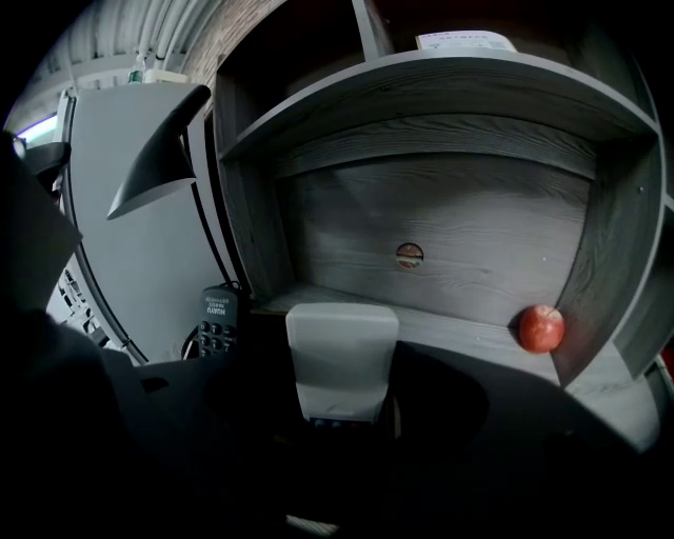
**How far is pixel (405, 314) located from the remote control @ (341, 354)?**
26.7 centimeters

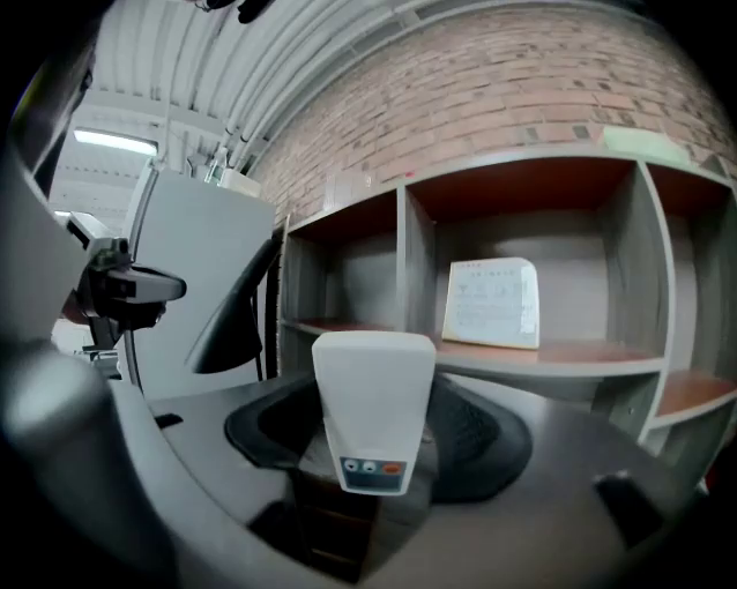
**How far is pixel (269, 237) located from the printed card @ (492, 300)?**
79.0 centimeters

